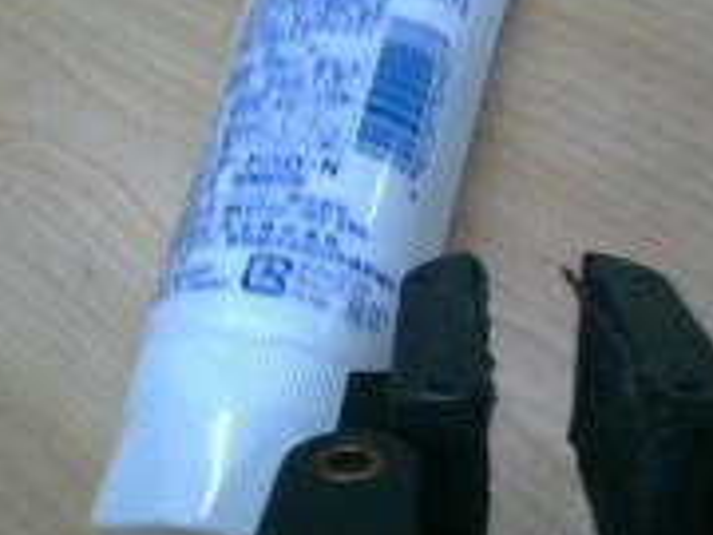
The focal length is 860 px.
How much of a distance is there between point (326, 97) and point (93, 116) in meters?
0.067

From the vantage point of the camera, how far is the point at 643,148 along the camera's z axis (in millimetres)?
160

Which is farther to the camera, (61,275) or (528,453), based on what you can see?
(61,275)

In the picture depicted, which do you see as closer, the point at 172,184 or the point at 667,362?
the point at 667,362

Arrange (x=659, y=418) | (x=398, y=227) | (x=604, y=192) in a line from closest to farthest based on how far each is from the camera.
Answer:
(x=659, y=418) → (x=398, y=227) → (x=604, y=192)

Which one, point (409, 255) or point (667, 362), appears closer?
point (667, 362)

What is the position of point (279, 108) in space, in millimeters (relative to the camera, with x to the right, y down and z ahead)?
(-12, -25, 138)

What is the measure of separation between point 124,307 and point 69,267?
0.015 m

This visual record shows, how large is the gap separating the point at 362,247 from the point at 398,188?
11 millimetres

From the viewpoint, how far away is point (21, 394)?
0.159 meters

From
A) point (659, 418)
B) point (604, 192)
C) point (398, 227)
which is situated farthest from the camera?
point (604, 192)

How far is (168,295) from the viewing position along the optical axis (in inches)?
5.33

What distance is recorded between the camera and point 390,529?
6.3cm

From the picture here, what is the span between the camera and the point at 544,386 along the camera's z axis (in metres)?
0.143

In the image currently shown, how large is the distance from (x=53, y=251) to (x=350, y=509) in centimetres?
12.1

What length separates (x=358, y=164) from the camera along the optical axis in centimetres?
13.1

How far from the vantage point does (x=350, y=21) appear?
14.7 centimetres

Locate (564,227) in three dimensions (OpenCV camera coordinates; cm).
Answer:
(3.9, -0.7, 15.6)

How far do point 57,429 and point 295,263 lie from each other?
0.057 metres

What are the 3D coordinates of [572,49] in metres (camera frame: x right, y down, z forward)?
(0.044, -0.044, 0.172)

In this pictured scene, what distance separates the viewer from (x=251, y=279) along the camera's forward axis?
130mm

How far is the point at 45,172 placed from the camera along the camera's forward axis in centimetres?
17.9

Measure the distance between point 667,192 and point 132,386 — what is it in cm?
9.9
